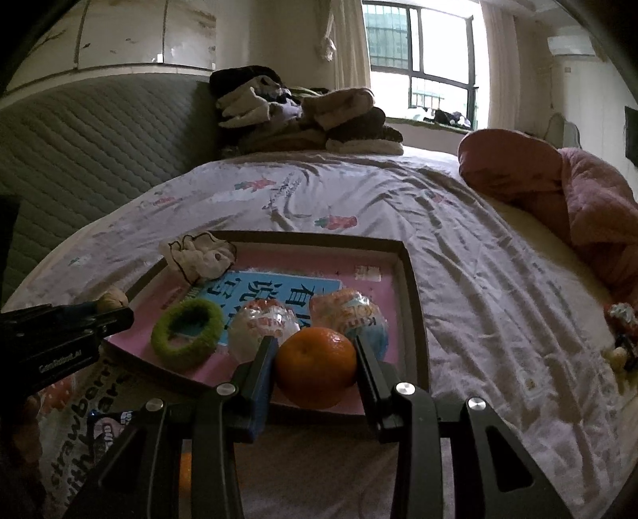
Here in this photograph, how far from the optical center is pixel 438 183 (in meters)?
0.586

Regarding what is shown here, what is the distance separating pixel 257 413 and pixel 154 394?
0.157 metres

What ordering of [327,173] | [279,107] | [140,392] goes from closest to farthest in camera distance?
[140,392]
[327,173]
[279,107]

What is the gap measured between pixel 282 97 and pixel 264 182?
3.246ft

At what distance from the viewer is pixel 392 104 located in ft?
8.264

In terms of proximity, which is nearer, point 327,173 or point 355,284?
point 355,284

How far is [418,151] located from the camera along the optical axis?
125.1cm

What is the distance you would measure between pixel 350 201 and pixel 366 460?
1.485ft

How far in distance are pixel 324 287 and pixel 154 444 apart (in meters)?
0.233

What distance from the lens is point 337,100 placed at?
0.954 m

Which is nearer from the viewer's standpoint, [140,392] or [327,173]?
[140,392]

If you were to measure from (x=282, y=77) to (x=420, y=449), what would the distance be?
306.2cm

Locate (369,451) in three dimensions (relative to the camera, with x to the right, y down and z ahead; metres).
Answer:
(0.035, 0.112, 0.129)

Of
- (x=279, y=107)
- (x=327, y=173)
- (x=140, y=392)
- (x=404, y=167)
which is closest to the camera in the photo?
(x=140, y=392)

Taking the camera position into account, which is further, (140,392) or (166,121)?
(166,121)

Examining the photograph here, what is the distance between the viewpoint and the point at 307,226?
401mm

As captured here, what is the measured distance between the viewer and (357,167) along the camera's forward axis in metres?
0.699

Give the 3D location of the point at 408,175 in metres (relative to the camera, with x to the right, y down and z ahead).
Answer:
(0.263, -0.294, 0.620)

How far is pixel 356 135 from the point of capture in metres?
1.025

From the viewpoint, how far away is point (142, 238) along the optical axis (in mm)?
391

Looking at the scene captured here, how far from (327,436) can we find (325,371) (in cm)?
8.3

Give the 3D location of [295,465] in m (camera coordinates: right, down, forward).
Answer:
(-0.013, 0.118, 0.123)

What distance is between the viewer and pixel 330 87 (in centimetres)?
202.6
